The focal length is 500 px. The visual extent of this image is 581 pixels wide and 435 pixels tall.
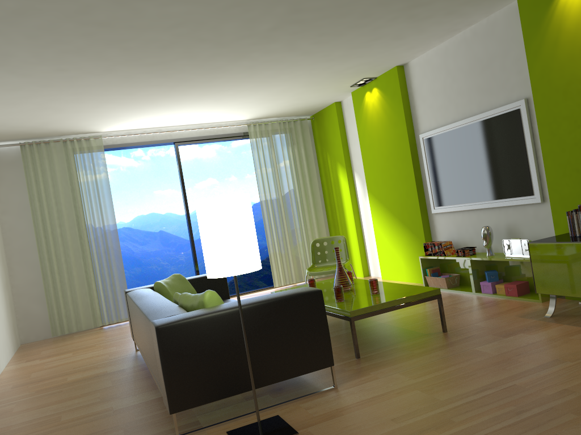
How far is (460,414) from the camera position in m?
2.45

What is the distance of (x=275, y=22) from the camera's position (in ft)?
13.2

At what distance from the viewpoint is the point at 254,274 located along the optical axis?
45.3ft

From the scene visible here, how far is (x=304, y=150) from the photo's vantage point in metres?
8.03

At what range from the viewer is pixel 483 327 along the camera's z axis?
386 cm

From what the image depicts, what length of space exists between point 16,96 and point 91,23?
1.78 metres

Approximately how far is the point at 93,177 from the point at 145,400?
13.8 feet

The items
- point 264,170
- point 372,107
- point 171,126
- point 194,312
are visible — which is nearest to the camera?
point 194,312

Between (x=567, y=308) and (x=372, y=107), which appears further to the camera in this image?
(x=372, y=107)

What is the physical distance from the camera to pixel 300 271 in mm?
7898

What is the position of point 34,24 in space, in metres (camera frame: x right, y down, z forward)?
(-1.71, -1.29, 3.37)

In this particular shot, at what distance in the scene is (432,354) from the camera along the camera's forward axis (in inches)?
135

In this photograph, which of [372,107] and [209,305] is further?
[372,107]

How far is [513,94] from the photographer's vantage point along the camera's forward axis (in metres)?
4.60

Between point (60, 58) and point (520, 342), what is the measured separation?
4.04 meters

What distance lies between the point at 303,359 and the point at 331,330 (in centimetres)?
161

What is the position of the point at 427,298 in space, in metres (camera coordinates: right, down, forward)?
(1.05, 0.62, 3.85)

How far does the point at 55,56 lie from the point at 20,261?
3607mm

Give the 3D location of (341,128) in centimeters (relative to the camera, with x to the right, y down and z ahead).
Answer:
(75, -131, 745)

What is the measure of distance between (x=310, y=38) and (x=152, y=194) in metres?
9.62

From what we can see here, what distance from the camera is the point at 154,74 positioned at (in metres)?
4.81

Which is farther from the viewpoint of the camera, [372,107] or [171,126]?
[171,126]

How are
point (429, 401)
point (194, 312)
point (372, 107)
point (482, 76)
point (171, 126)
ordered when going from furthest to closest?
1. point (171, 126)
2. point (372, 107)
3. point (482, 76)
4. point (194, 312)
5. point (429, 401)
